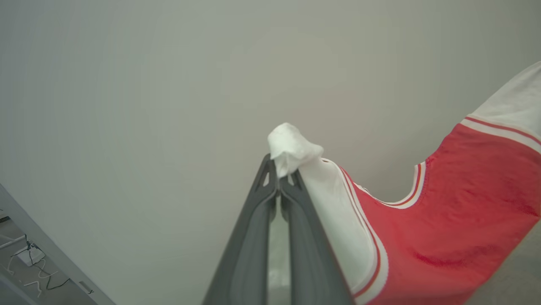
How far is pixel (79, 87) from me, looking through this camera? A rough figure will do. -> 269 mm
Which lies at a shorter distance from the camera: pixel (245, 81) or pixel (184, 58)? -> pixel (184, 58)
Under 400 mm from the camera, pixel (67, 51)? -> yep
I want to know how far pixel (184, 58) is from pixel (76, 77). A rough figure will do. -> 142 mm
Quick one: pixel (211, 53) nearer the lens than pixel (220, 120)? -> yep
